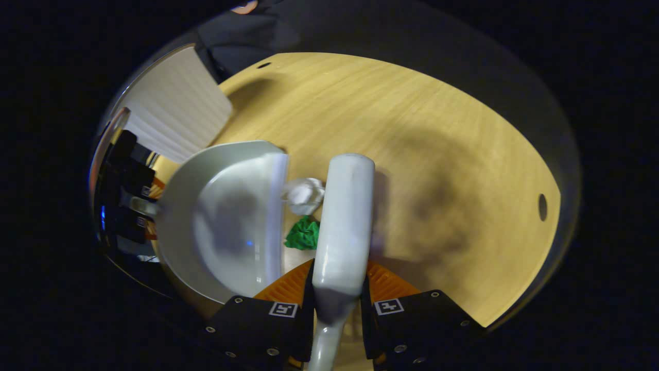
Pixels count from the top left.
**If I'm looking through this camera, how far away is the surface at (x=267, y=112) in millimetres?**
248mm

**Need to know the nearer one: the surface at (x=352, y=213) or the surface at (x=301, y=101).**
the surface at (x=352, y=213)

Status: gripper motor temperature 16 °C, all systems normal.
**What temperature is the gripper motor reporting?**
The gripper motor is reporting 16 °C.

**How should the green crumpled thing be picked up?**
Pinch it gently from both sides, taking care not to bump the objects right next to it.

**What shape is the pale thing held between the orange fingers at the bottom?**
It is long and narrow with rounded corners at its far end.

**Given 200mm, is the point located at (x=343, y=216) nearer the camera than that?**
yes

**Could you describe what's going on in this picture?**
A wide, rounded view looks down on a light wooden surface, where a gripper with black and orange fingers holds a pale, rounded object. Beside it are a pale scoop-like pan held by another gripper, plus a white and a green crumpled piece. A white ribbed container stands toward the upper left, and the surroundings are dark.

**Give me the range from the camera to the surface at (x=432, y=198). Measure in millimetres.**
143mm

